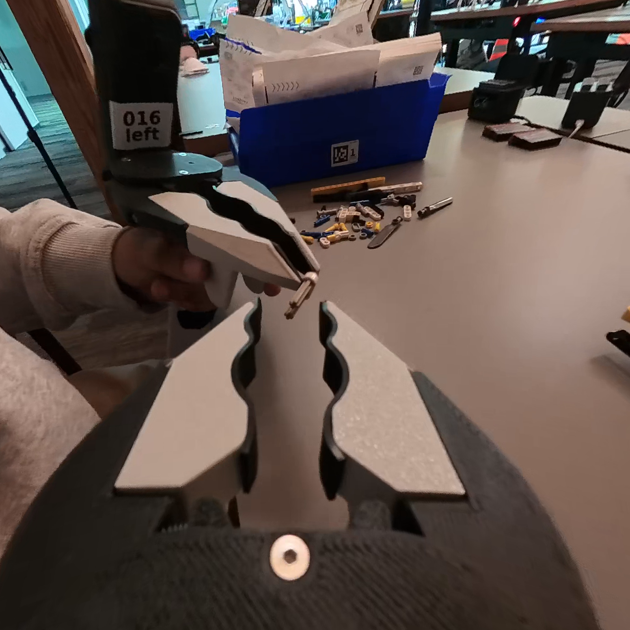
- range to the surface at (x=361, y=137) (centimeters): 47.7
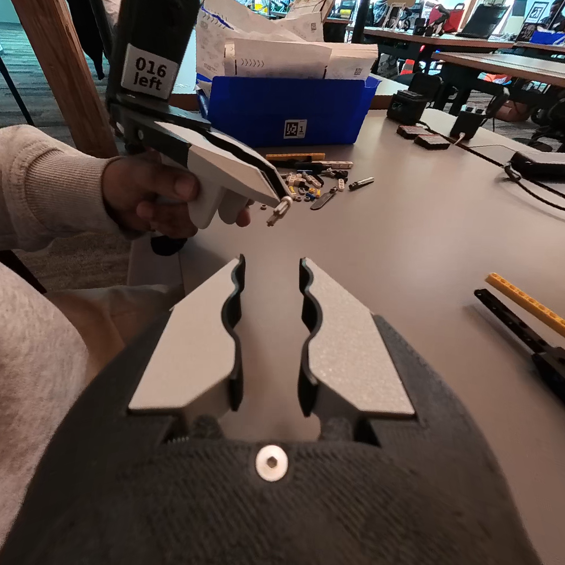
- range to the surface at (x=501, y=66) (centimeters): 149.5
